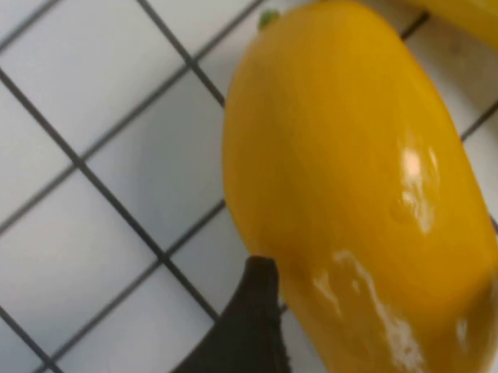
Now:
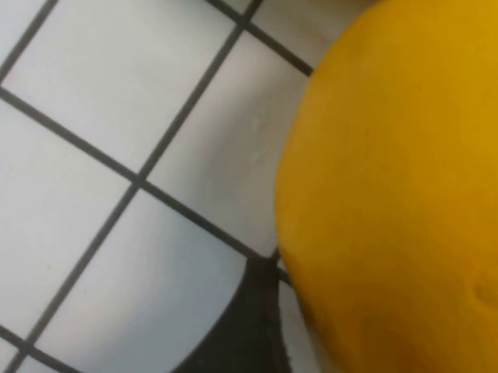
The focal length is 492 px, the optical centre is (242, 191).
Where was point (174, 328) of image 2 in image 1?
[197, 198]
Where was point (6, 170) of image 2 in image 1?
[112, 50]
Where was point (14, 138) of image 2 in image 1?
[124, 29]
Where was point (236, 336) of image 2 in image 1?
on the gripper
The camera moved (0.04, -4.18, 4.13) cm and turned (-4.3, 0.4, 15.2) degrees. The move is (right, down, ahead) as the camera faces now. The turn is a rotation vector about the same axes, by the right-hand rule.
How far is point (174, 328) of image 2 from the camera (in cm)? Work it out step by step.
In image 1: (197, 198)
Lens distortion: small
Without the rotation = (197, 198) rotated by (4.3, -0.4, -15.2) degrees = (192, 174)
Disparity in y = 174 - 328 = -154 px
Pixels from centre = 174 - 191 = -17 px
Depth = (focal length × move down - pixels from centre × move ahead) / disparity = (492 × (-4.18) - (-17) × 4.13) / (-154) = (-2056.56 - (-70.21)) / (-154) = -1986.35 / (-154) = 12.9 cm
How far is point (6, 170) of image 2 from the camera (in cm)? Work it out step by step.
In image 1: (112, 50)
Lens distortion: small
Without the rotation = (112, 50) rotated by (4.3, -0.4, -15.2) degrees = (67, 50)
Disparity in y = 50 - 170 = -120 px
Pixels from centre = 50 - 191 = -141 px
Depth = (focal length × move down - pixels from centre × move ahead) / disparity = (492 × (-4.18) - (-141) × 4.13) / (-120) = (-2056.56 - (-582.33)) / (-120) = -1474.23 / (-120) = 12.3 cm
